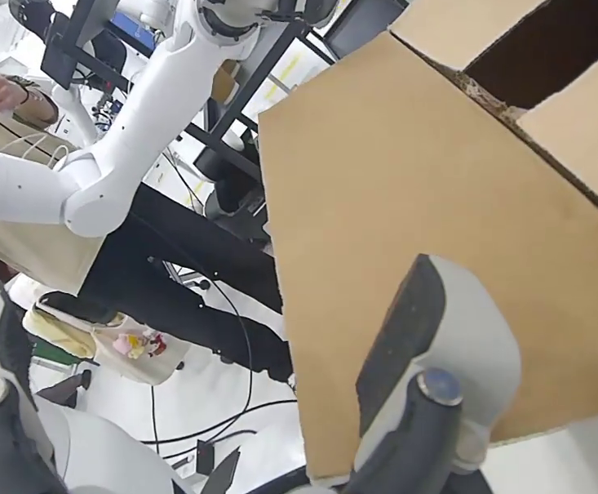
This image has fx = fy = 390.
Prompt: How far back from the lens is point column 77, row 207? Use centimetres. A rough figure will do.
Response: Estimated at 50 cm.

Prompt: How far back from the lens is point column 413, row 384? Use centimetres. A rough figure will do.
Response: About 8 cm.

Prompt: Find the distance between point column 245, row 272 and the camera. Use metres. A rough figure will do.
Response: Maybe 1.11 m.

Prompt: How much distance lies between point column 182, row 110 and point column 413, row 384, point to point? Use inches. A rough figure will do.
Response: The distance is about 19 in.

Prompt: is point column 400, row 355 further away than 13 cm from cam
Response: No.

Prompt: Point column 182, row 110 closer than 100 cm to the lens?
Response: Yes.

